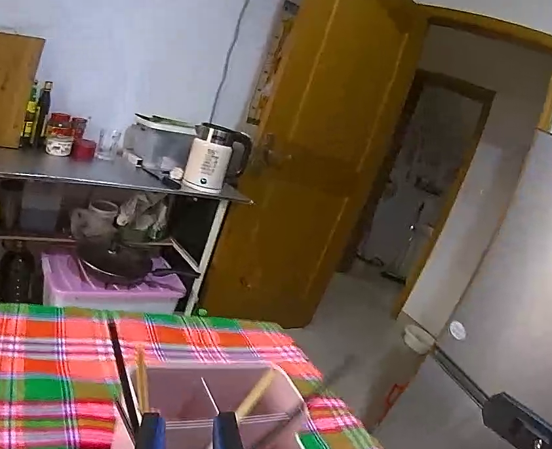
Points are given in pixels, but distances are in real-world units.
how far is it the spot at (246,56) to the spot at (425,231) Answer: 289cm
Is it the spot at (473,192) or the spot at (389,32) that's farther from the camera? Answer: The spot at (473,192)
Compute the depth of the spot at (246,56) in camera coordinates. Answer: 179cm
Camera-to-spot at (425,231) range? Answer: 402cm
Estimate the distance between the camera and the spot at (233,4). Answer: 164cm
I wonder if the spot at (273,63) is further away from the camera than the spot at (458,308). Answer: Yes
